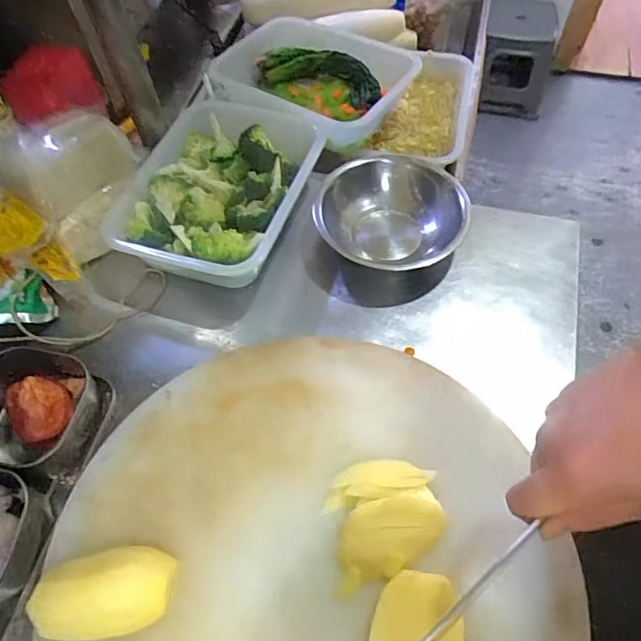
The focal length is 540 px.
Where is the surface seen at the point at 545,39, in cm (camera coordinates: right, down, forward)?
(69.9, -87.5, 168.0)

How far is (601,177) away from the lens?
5.327ft

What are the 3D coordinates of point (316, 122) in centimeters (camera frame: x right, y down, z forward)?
(-0.5, -23.6, 64.3)

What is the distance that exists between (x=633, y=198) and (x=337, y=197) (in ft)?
4.432

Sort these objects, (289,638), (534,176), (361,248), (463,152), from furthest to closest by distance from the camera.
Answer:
(534,176) > (463,152) > (361,248) > (289,638)

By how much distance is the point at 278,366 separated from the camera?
1.677ft

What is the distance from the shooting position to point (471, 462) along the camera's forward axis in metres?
0.448

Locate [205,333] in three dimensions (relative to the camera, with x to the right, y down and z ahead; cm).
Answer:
(-12.4, 1.4, 58.4)

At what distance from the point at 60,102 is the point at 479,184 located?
133.4 cm

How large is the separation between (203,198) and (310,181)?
11.8cm

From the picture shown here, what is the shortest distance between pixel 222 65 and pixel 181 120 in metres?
0.149

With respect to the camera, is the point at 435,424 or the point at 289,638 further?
the point at 435,424

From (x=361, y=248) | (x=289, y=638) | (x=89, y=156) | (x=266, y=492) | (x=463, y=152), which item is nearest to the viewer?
(x=289, y=638)

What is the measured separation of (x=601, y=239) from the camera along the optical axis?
1559mm

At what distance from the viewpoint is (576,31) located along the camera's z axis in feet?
5.891

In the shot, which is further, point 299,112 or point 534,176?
point 534,176

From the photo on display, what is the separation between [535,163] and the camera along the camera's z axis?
5.499ft

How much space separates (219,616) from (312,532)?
0.299 ft

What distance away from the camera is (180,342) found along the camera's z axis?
57.4cm

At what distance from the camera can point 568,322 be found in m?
0.562

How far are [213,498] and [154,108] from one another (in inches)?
17.77

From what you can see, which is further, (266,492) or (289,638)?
(266,492)

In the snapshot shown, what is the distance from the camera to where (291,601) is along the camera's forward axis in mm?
408
